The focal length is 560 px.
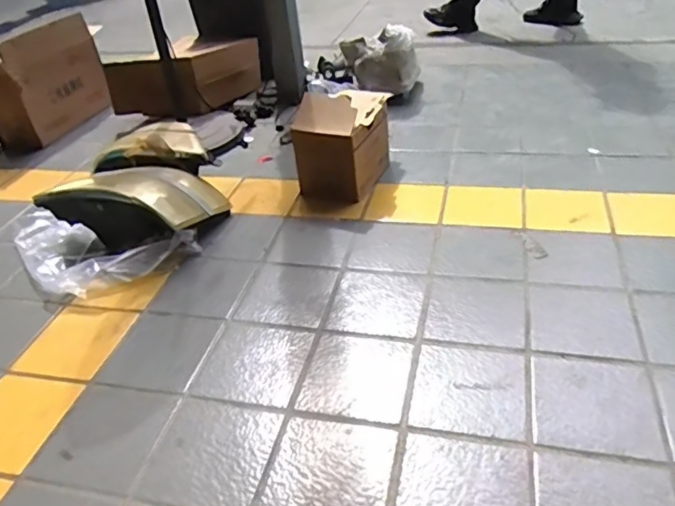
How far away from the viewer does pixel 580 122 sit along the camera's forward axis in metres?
1.73

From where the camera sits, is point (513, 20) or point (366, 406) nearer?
point (366, 406)

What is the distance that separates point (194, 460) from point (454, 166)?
1.05 metres

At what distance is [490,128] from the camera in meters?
1.75

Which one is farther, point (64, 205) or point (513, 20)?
point (513, 20)

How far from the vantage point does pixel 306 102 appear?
4.665 ft

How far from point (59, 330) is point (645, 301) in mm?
1242

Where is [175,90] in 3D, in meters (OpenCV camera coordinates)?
(-0.550, -0.549, 1.895)

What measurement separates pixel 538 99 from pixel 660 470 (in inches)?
54.55

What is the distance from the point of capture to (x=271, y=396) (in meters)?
1.03

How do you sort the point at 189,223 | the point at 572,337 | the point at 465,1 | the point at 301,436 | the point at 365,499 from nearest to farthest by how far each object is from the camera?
the point at 365,499, the point at 301,436, the point at 572,337, the point at 189,223, the point at 465,1

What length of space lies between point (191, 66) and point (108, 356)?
1074 millimetres

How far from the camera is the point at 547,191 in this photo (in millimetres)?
1455

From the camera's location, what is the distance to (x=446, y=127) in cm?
179.4

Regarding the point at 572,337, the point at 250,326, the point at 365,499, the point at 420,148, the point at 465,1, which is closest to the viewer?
the point at 365,499

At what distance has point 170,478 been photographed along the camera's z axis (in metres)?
0.92

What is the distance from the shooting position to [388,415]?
95.8cm

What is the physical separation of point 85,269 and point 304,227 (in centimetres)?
52.0

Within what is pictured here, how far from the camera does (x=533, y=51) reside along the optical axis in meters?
2.23

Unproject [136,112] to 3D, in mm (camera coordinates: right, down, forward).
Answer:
(-697, -487, 1945)

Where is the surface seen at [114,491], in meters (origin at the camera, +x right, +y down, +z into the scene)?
(-0.364, 0.389, 0.910)

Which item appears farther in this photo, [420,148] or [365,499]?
[420,148]

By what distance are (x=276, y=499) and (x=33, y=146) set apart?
64.31 inches
